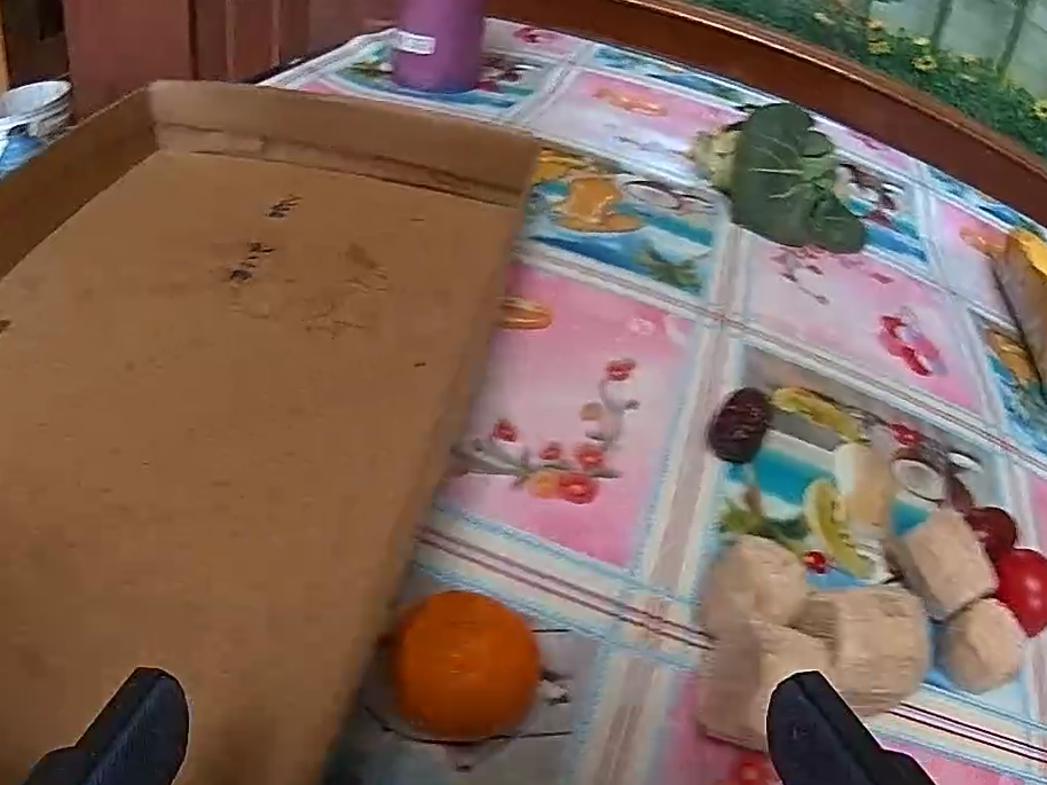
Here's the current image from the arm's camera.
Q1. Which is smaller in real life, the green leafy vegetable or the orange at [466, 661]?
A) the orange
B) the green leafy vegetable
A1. A) the orange

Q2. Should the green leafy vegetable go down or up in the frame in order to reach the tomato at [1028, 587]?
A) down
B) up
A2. A) down

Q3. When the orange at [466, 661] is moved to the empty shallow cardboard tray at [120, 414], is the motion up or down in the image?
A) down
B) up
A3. B) up

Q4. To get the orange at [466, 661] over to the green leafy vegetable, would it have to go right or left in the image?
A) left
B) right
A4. B) right

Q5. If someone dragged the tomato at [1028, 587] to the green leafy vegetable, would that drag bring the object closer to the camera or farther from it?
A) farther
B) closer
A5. A) farther

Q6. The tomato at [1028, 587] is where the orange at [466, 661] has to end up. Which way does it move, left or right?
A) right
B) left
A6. A) right

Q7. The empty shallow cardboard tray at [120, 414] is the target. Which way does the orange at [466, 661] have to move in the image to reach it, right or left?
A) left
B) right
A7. A) left

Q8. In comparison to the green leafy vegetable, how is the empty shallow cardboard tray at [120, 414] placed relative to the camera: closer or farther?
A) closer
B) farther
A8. A) closer

